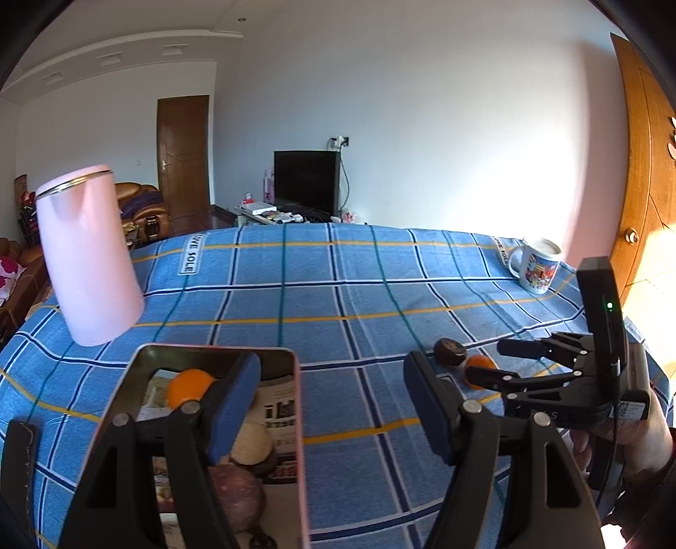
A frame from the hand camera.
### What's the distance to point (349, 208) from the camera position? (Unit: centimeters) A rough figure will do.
around 176 centimetres

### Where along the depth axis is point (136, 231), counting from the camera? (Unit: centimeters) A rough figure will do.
around 209 centimetres

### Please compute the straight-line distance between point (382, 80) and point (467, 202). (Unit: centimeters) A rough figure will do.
around 92 centimetres

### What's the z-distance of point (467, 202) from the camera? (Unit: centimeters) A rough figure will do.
around 113 centimetres

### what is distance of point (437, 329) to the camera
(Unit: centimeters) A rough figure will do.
around 30 centimetres

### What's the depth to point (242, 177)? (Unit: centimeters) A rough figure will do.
around 291 centimetres

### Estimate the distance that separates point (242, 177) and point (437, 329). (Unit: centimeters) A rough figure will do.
around 324 centimetres

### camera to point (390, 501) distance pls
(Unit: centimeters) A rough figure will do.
around 13 centimetres

